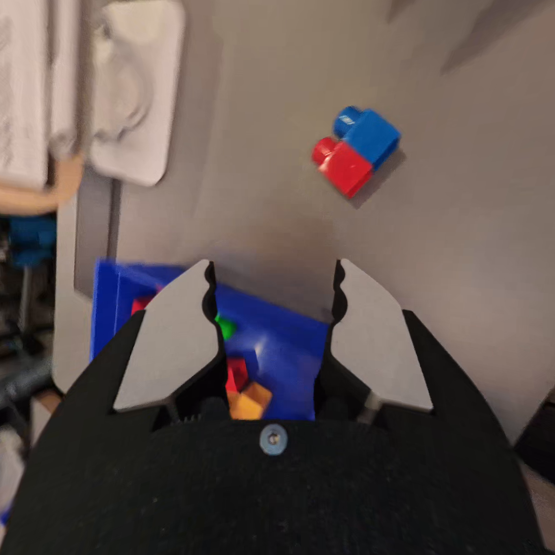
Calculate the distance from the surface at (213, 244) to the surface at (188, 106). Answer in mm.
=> approximately 183 millimeters
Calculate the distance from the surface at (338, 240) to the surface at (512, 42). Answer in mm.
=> approximately 200 millimeters
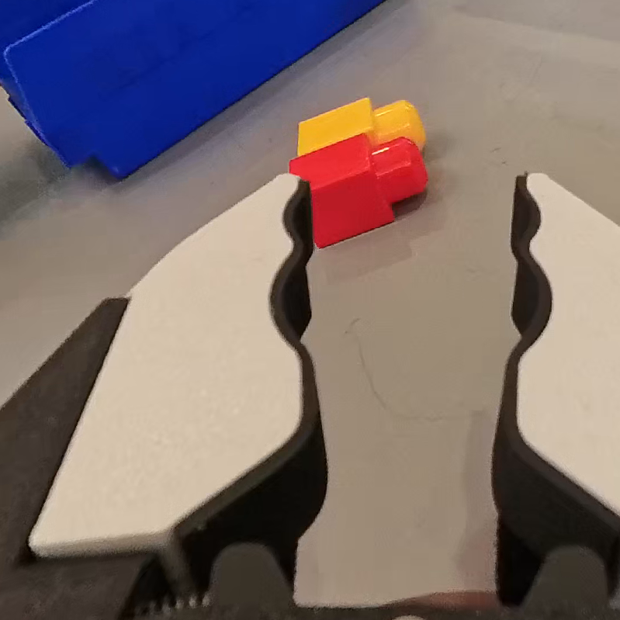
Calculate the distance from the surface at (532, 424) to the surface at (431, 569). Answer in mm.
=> approximately 117 millimeters
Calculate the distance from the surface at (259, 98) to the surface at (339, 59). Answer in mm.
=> approximately 62 millimeters
